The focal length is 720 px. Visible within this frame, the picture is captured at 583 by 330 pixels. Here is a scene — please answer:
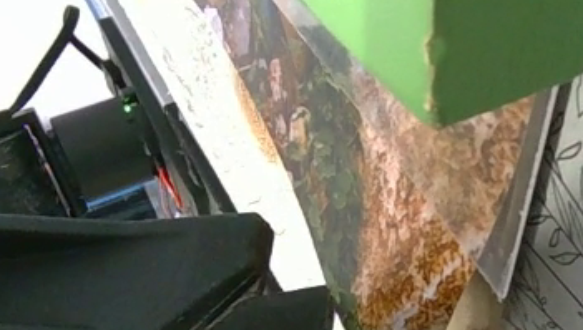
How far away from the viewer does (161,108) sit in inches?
19.81

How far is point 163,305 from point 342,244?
0.039 metres

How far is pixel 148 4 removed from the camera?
0.396 m

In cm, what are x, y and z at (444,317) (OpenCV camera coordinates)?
(3.0, 3.0, 13.8)

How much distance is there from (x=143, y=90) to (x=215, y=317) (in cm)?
40.1

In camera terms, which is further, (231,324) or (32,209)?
(32,209)

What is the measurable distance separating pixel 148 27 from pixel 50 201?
14.1 centimetres

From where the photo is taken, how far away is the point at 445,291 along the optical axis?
0.440 ft

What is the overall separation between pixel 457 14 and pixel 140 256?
0.096m

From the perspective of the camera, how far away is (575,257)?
10.5cm

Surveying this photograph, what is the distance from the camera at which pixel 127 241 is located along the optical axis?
148 millimetres

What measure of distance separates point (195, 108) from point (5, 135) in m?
0.164

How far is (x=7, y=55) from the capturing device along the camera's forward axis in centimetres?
80.2

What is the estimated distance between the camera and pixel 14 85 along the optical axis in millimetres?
822

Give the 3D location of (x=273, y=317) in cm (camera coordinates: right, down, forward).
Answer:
(-0.4, 3.4, 16.0)

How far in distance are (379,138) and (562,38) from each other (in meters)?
0.072

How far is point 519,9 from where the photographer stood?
6.6 centimetres

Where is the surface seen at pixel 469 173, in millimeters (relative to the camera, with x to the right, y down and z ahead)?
(29, 1, 117)

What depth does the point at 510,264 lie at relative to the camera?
0.401 feet
